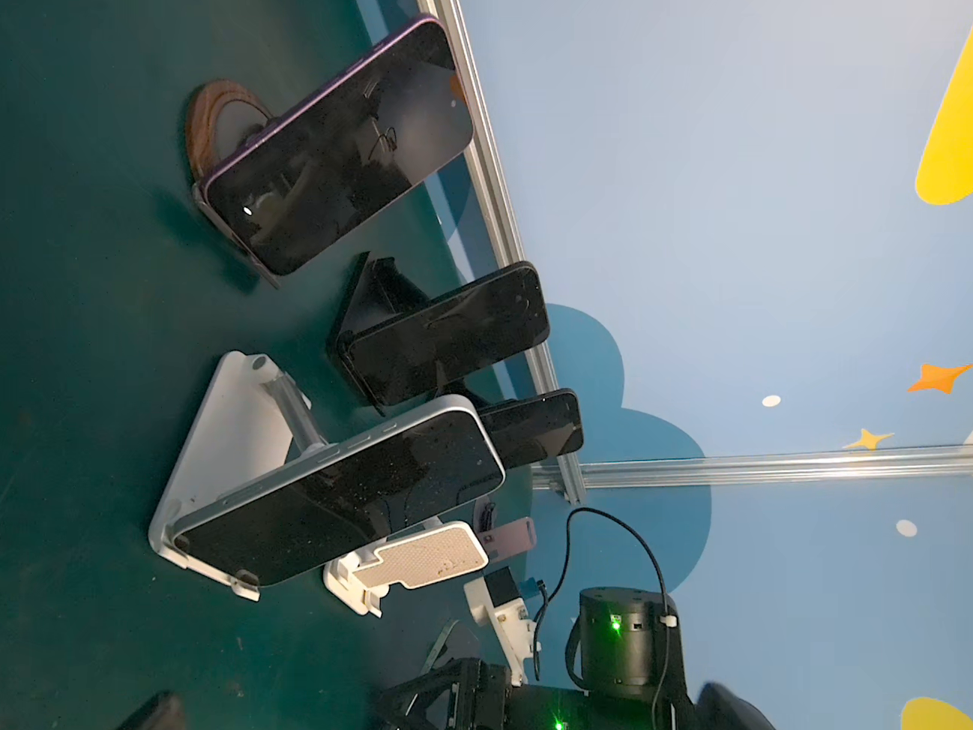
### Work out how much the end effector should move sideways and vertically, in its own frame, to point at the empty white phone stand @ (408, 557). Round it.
left: 2 cm, down: 15 cm

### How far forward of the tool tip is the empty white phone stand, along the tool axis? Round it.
about 20 cm

